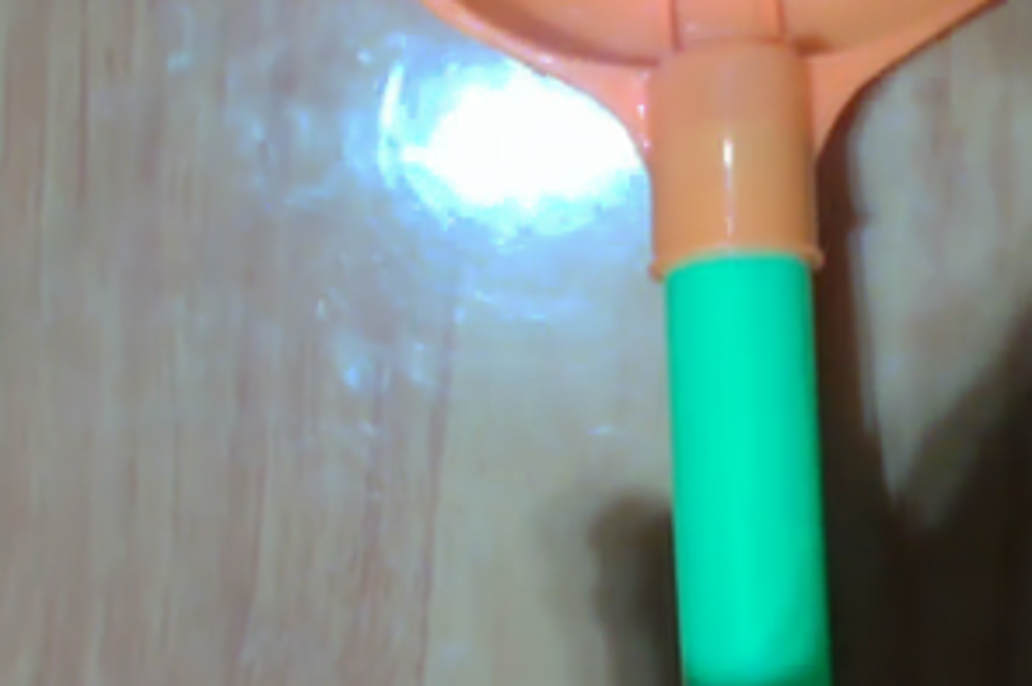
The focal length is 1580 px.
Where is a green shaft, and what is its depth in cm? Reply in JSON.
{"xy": [736, 295], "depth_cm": 18.4}
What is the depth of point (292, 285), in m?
0.262
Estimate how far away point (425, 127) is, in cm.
25.2
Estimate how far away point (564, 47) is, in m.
0.209
